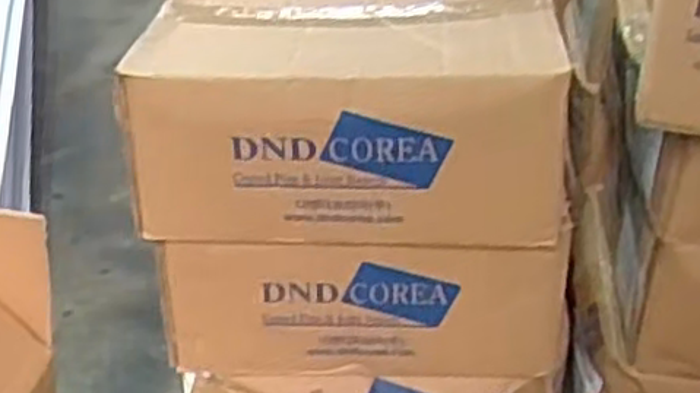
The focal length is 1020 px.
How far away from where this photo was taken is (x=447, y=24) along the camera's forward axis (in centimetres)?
78.0

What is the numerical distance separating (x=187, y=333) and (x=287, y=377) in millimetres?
91

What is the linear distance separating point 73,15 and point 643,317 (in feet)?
5.126

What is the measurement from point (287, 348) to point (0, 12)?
1.077 metres

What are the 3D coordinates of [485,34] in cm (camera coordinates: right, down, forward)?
(9.8, -11.7, 74.7)

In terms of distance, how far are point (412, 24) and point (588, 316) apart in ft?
1.032

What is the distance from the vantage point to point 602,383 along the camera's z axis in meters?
0.878

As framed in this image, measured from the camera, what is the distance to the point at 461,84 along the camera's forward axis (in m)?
0.663

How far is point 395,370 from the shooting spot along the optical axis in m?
0.828

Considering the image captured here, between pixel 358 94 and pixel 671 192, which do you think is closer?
pixel 358 94

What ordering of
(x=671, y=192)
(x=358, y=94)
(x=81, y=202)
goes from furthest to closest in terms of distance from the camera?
(x=81, y=202) > (x=671, y=192) > (x=358, y=94)

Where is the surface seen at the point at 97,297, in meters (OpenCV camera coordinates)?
(-0.331, 0.132, 1.315)

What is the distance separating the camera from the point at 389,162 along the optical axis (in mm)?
705

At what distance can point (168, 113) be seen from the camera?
705 mm

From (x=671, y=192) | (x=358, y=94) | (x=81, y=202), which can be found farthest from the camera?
(x=81, y=202)

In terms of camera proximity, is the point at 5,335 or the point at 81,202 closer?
the point at 5,335

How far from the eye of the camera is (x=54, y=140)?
1.673m

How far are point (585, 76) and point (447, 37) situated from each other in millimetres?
342

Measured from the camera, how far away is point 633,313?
84.0 centimetres

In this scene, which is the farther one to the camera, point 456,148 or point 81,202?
point 81,202

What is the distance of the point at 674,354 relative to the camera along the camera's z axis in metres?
0.822

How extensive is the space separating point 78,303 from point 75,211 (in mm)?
254

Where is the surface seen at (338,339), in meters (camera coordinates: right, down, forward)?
(-0.009, 0.112, 0.800)
